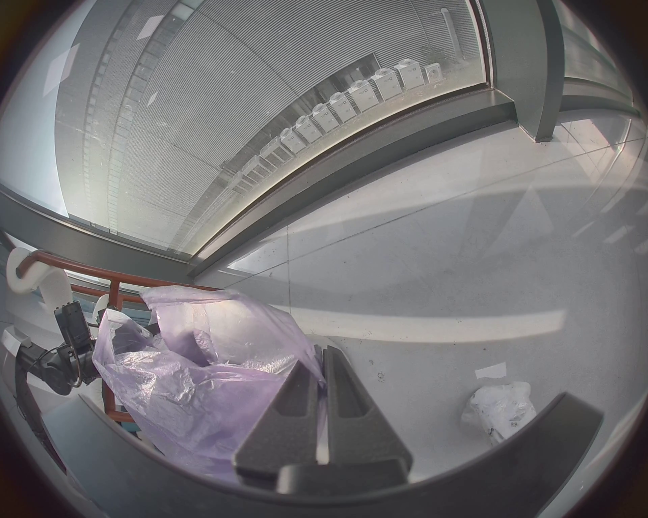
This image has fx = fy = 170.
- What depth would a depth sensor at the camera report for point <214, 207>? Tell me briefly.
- Looks like 0.520 meters.
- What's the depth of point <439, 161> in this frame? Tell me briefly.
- Looks like 0.286 meters.
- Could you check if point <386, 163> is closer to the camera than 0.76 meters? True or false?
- True.
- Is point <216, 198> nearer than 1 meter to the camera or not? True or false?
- True.
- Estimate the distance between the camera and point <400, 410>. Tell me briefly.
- Depth: 0.218 meters.
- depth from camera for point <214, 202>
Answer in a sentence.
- It's about 0.497 meters away.
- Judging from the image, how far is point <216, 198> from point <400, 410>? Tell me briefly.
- Somewhere around 0.692 meters.
